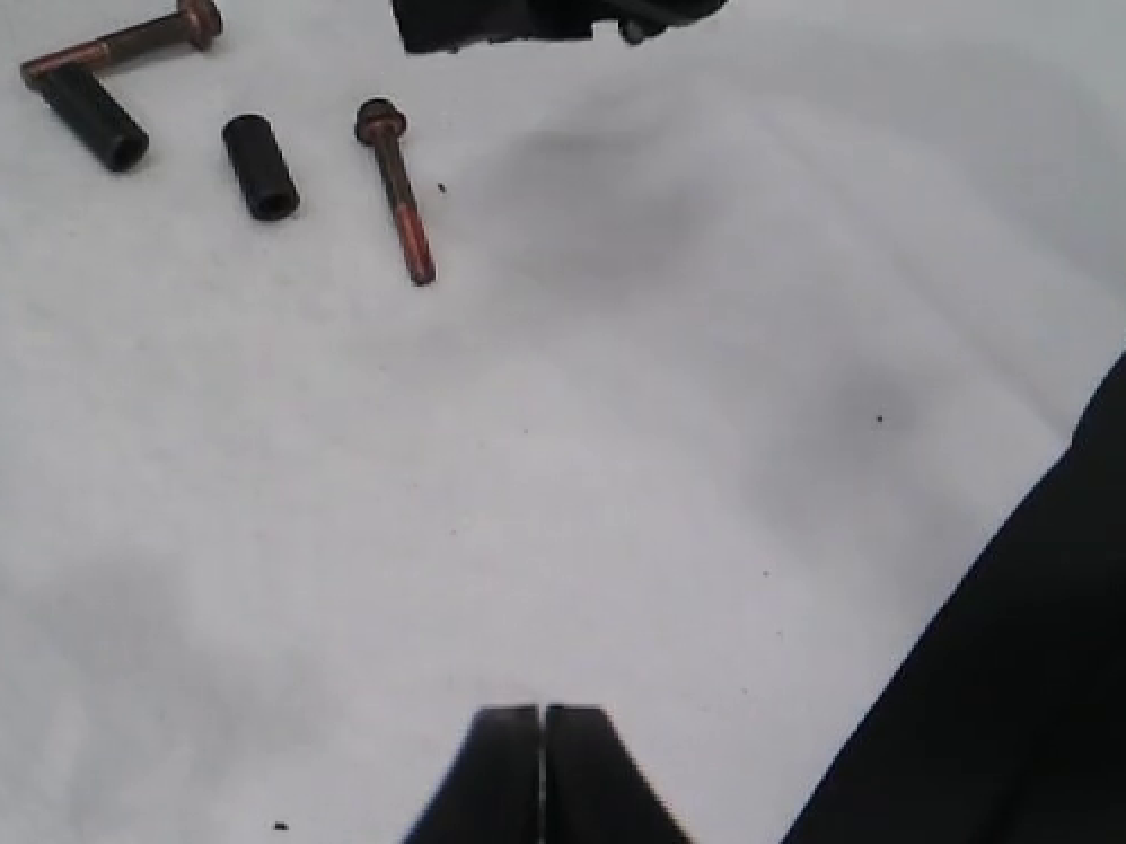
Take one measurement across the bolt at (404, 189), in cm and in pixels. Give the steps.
Physical size ≈ 7.2 cm
Endpoints: (370, 100), (434, 266)
Size in the image = √((434 − 370)² + (266 − 100)²) = 178 px
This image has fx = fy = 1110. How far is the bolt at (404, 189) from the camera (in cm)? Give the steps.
Depth = focal length × physical size ÷ size in the image = 1110 × 7.2 ÷ 178 = 44.9 cm
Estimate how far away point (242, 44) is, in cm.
44.3
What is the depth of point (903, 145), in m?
0.58
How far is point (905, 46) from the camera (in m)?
0.61
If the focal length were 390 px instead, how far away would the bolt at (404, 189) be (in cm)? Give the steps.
Depth = focal length × physical size ÷ size in the image = 390 × 7.2 ÷ 178 = 15.8 cm
